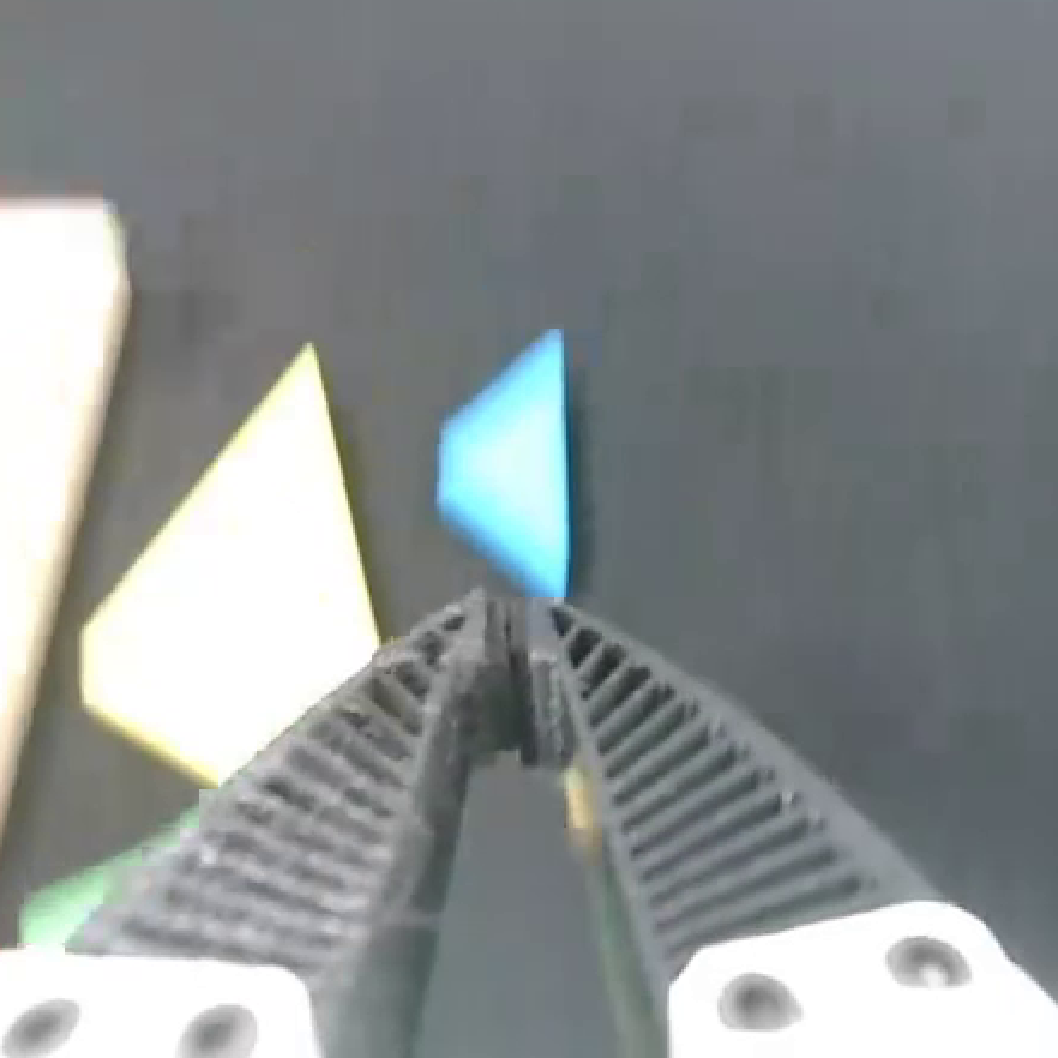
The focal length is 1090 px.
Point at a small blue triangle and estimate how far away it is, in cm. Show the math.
Pixel: (502, 452)
Opposite edges: (439, 466), (566, 462)
Span in pixels = sqrt((566 - 439)^2 + (466 - 462)^2) = 127 px
True span ≈ 2.6 cm
Distance from the camera = focal length * true span / span in pixels = 1090 * 2.6 / 127 = 22.3 cm
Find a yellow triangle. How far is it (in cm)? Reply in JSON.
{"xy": [243, 612], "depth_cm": 20.0}
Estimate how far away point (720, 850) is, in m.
0.09
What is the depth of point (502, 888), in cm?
17.6
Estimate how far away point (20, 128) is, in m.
0.27
